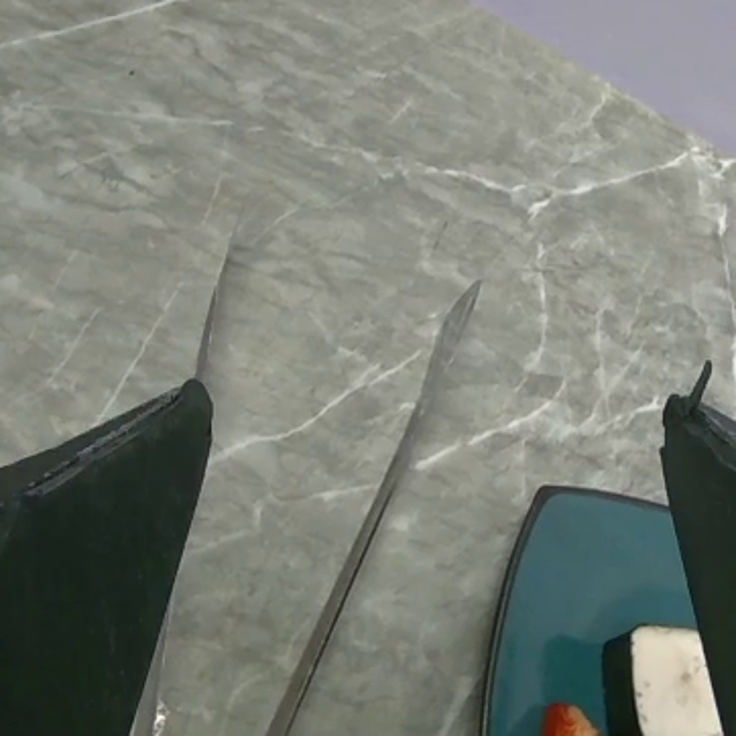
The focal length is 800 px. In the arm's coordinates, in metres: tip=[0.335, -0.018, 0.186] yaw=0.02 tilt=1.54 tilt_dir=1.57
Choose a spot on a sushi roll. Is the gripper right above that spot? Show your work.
Sushi roll: at (659, 700)
Spot straight below the gripper: (239, 639)
Error right in the image: about 0.148 m
Error up in the image: about -0.012 m
Image right, in the arm's axes = (cos(yaw), sin(yaw)) = (cos(0.02), sin(0.02)) = (1.000, 0.020)
Image up, in the arm's axes = (-sin(yaw), cos(yaw)) = (-0.020, 1.000)
Move = error right * image right + error up * image up = 0.148 * (1.000, 0.020) + (-0.012) * (-0.020, 1.000) = (0.148, -0.009) m
New position = tip + move = (0.335, -0.018) + (0.148, -0.009) = (0.483, -0.027) m
Distance to move = sqrt(0.148^2 + (-0.009)^2) = 0.148 m
Lined up (within 0.02 m)? 0.148 >= 0.02, so no
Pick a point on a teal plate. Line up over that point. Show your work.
Teal plate: at (596, 572)
Spot straight below the gripper: (239, 639)
Error right in the image: about 0.135 m
Error up in the image: about 0.038 m
Image right, in the arm's axes = (cos(yaw), sin(yaw)) = (cos(0.02), sin(0.02)) = (1.000, 0.020)
Image up, in the arm's axes = (-sin(yaw), cos(yaw)) = (-0.020, 1.000)
Move = error right * image right + error up * image up = 0.135 * (1.000, 0.020) + 0.038 * (-0.020, 1.000) = (0.134, 0.041) m
New position = tip + move = (0.335, -0.018) + (0.134, 0.041) = (0.469, 0.023) m
Distance to move = sqrt(0.134^2 + 0.041^2) = 0.140 m
Lined up to begin with (within 0.02 m)? 0.140 >= 0.02, so no
